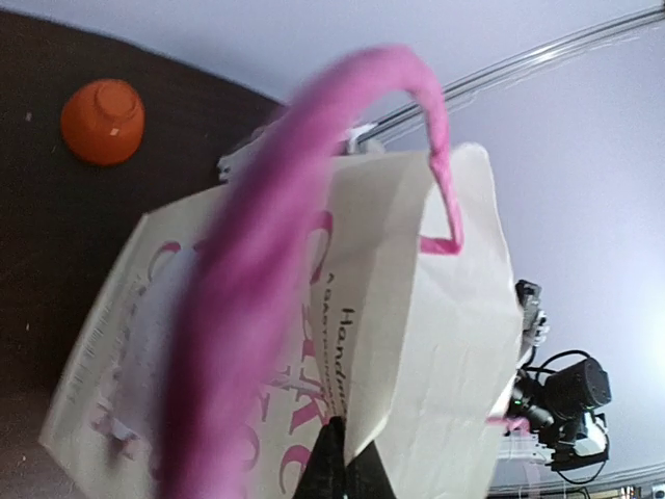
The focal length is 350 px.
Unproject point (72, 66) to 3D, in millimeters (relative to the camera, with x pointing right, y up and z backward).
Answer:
(-349, 250, -309)

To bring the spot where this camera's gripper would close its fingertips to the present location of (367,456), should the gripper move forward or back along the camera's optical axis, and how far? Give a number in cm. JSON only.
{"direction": "back", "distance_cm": 2.1}

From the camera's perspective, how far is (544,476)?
64.2 cm

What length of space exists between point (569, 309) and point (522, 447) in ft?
1.055

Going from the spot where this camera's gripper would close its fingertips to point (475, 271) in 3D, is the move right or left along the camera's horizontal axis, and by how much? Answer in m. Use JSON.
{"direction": "right", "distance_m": 0.071}

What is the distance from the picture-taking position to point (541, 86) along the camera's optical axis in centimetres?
67.7

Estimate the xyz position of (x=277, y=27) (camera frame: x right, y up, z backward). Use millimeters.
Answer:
(-110, 395, -499)

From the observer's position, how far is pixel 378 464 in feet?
0.228

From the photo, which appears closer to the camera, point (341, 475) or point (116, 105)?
point (341, 475)

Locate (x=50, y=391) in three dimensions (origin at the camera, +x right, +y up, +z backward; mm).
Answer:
(-276, -124, -234)

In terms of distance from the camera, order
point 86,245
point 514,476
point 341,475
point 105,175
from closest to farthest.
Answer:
point 341,475 < point 86,245 < point 105,175 < point 514,476

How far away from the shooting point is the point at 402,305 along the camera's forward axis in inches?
3.42

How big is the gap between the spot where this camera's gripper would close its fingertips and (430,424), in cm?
9.6

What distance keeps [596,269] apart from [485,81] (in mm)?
516

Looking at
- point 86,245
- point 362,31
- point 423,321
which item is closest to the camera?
point 423,321

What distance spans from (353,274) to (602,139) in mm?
814

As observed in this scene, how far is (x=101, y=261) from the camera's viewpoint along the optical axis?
317 mm

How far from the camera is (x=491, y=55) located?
0.674 m

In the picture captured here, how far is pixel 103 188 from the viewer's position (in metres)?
0.335

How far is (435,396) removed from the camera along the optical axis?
0.174m

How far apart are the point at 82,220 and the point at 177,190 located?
14.2 cm

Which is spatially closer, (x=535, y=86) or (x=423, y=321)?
(x=423, y=321)

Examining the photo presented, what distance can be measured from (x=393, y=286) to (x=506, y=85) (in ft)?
2.847

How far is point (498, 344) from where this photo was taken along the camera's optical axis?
0.600 ft

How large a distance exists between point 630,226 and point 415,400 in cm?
71.8

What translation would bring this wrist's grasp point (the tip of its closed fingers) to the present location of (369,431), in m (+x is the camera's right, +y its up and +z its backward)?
(0.005, 0.012, 0.019)

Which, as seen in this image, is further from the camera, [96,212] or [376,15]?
[376,15]
